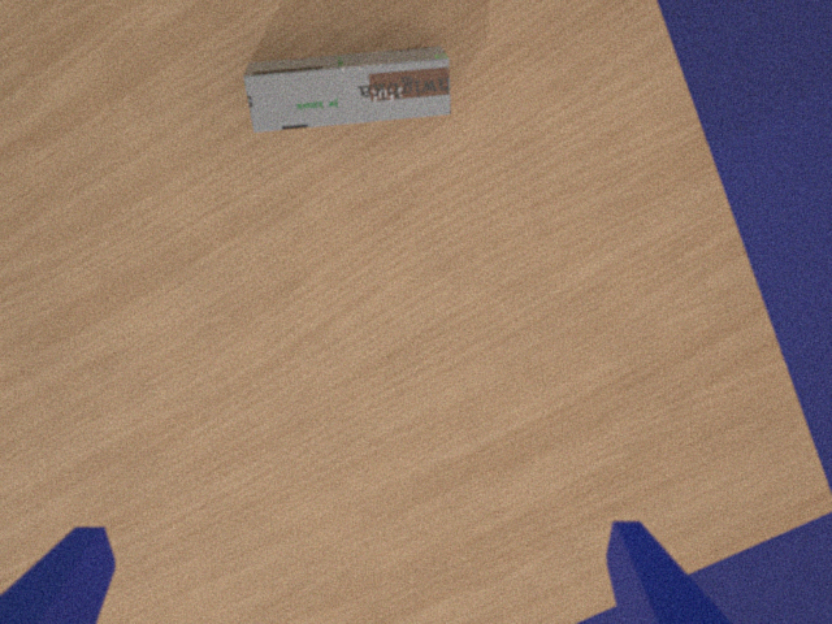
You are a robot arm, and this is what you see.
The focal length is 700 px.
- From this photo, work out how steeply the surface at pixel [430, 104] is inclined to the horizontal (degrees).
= 0
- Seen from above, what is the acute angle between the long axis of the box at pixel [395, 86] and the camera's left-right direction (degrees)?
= 4
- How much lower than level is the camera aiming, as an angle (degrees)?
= 58
